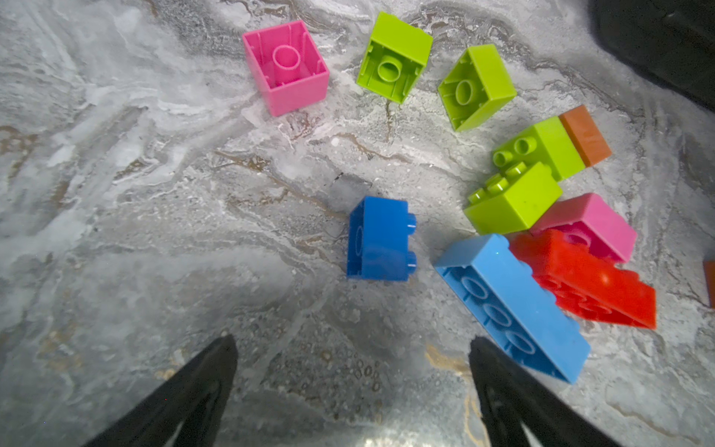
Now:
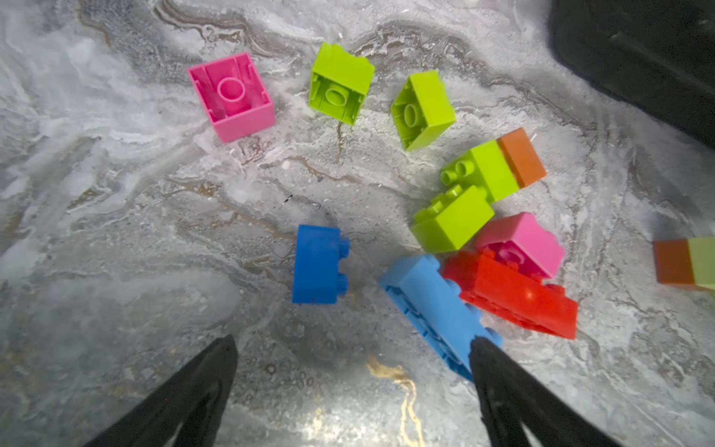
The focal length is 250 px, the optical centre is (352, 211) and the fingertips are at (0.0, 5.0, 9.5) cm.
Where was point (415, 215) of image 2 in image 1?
[469, 197]
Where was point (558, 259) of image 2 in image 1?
[630, 242]
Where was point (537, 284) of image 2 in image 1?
[612, 268]
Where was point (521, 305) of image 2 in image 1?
[597, 290]
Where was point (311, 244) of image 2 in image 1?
[378, 217]
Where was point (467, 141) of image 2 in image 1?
[516, 124]
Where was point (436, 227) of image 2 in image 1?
[504, 204]
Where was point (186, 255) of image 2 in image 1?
[236, 231]
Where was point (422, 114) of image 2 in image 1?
[482, 88]
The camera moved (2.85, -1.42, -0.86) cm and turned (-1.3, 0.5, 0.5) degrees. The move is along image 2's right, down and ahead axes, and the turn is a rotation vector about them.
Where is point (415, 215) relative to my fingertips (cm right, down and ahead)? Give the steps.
Match in image 1: (469, 197)
Lens distortion: small
Corrected for the turn = (469, 197) rotated by (1.3, -0.5, -0.5) degrees = (466, 190)
Parallax in x = 466 − 415 = 51 px
Pixels from centre = 466 − 352 = 114 px
Depth = (focal length × move right − pixels from centre × move ahead) ÷ parallax = (250 × 2.85 − 114 × (-0.86)) ÷ 51 = (712.5 − (-98.04)) ÷ 51 = 810.54 ÷ 51 = 15.9 cm
Right of the camera = (x − centre x) × depth ÷ focal length = (415 − 352) × 15.9 ÷ 250 = 4.0 cm
Down from the camera = (y − centre y) × depth ÷ focal length = (215 − 211) × 15.9 ÷ 250 = 0.3 cm
Offset = (right, down, depth) − fingertips = (4.0, 0.3, 15.9) − (0.0, 5.0, 9.5) = (4.0, -4.7, 6.4) cm
If I closed now, would that point be between the fingertips? no
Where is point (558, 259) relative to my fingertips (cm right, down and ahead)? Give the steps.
Match in image 1: (630, 242)
Lens distortion: small
Corrected for the turn = (630, 242) rotated by (1.3, -0.5, -0.5) degrees = (625, 234)
Parallax in x = 625 − 558 = 67 px
Pixels from centre = 625 − 352 = 273 px
Depth = (focal length × move right − pixels from centre × move ahead) ÷ parallax = (250 × 2.85 − 273 × (-0.86)) ÷ 67 = (712.5 − (-234.78)) ÷ 67 = 947.28 ÷ 67 = 14.1 cm
Right of the camera = (x − centre x) × depth ÷ focal length = (558 − 352) × 14.1 ÷ 250 = 11.6 cm
Down from the camera = (y − centre y) × depth ÷ focal length = (259 − 211) × 14.1 ÷ 250 = 2.7 cm
Offset = (right, down, depth) − fingertips = (11.6, 2.7, 14.1) − (0.0, 5.0, 9.5) = (11.6, -2.3, 4.6) cm
If I closed now, would that point be between the fingertips? no
